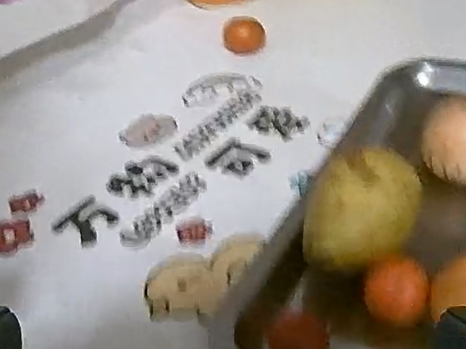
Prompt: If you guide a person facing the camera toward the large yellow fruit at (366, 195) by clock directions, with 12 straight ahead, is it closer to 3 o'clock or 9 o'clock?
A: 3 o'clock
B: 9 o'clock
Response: B: 9 o'clock

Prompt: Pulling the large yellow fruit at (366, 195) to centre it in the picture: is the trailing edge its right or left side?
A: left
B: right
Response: B: right

